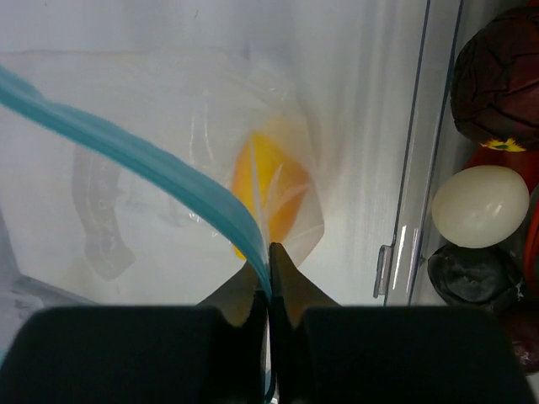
How wide is the small white egg from the gripper's point of view? Report lengths in cm. No need to be exact. Answer in a sentence.
Answer:
The real width of the small white egg is roughly 5 cm.
Kindly provide the distance between the dark red wrinkled fruit @ (x=494, y=86) and the small white egg @ (x=480, y=206). Report lengths in cm. No need to be exact. Answer in a sentence.
Answer:
Measured in 3D, the distance from the dark red wrinkled fruit @ (x=494, y=86) to the small white egg @ (x=480, y=206) is 7 cm.
Which one is closer up, the yellow fruit @ (x=283, y=180) or the small white egg? Answer in a sentence.
Answer:
In the comparison between the yellow fruit @ (x=283, y=180) and the small white egg, the closer to the camera is the small white egg.
